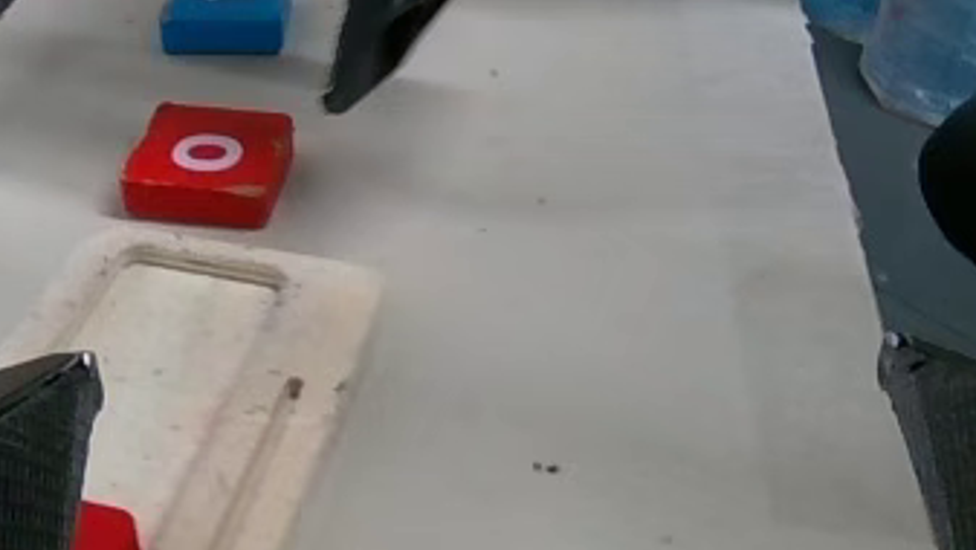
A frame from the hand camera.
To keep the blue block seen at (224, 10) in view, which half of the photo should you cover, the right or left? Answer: right
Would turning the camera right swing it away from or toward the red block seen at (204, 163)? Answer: away from
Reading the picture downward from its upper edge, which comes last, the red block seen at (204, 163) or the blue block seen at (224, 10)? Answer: the red block
